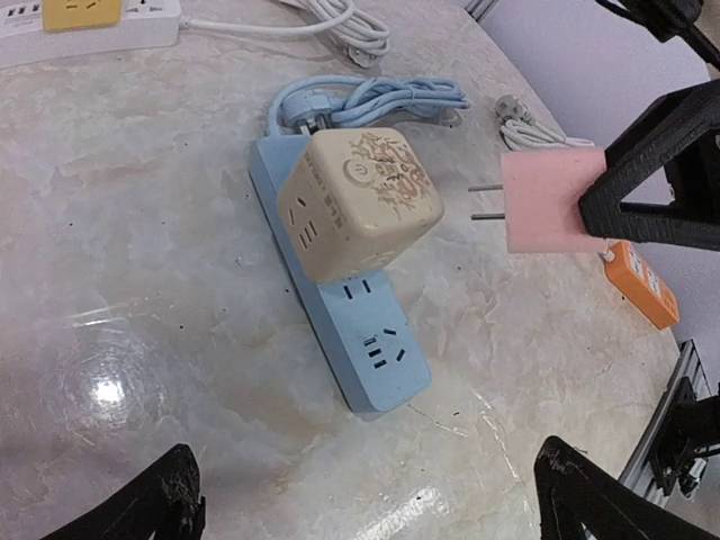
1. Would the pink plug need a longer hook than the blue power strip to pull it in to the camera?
No.
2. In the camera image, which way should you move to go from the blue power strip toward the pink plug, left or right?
Right.
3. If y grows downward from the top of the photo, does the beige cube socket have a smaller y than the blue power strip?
Yes.
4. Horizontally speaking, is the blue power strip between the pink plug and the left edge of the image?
Yes.
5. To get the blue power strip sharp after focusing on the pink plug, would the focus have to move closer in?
No.
